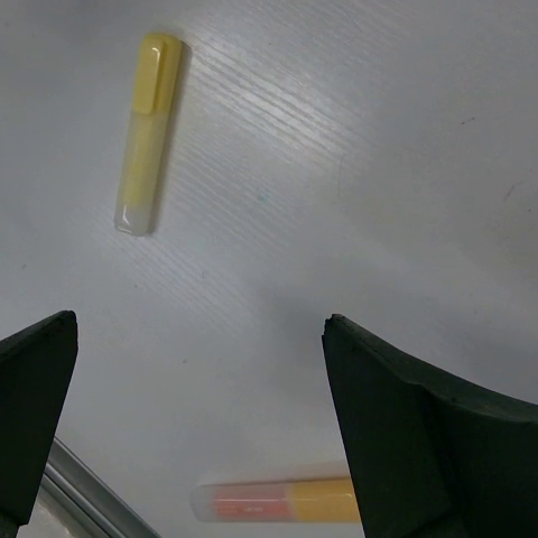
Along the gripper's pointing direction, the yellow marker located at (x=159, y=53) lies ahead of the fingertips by 16.6 centimetres.
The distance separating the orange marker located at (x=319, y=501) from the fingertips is 17.4 centimetres.
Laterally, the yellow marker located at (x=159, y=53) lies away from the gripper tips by 2.7 centimetres to the left.
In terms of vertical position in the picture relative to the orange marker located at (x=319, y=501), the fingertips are further up.
